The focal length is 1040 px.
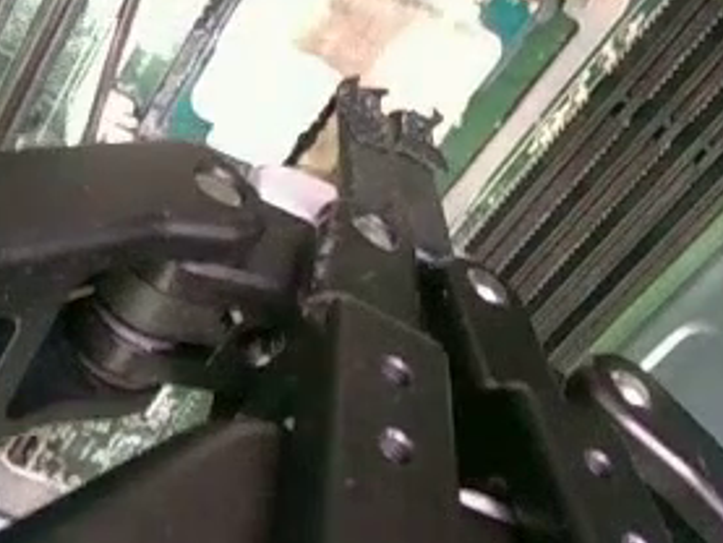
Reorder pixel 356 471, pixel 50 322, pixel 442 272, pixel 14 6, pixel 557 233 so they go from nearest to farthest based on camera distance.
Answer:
pixel 356 471 < pixel 50 322 < pixel 442 272 < pixel 14 6 < pixel 557 233

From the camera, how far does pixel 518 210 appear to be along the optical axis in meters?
0.202

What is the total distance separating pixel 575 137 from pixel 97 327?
0.113 meters

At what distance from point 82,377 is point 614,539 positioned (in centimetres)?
5.4

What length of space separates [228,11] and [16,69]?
0.128ft

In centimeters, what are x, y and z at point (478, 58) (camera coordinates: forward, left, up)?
(17.6, -2.0, 3.6)

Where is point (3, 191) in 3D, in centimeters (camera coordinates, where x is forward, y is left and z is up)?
(9.2, 3.2, 0.7)

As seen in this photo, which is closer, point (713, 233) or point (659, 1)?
point (659, 1)

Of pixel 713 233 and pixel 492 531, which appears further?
pixel 713 233

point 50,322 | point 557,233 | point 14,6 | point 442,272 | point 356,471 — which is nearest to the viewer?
point 356,471

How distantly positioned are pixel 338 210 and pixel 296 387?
0.129 ft

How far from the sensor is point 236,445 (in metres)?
0.083

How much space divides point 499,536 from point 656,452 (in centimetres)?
2.8

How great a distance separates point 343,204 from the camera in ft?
0.419

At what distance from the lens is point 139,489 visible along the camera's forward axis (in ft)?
0.243

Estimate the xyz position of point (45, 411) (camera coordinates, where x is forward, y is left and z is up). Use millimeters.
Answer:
(101, 31, -14)

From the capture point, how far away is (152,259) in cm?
10.3

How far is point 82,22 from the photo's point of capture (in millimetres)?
172

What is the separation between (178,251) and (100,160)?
0.013 metres

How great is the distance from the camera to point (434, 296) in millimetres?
127

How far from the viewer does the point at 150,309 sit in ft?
0.346

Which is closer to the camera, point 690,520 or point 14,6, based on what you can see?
point 690,520

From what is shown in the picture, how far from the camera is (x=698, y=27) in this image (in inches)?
7.19
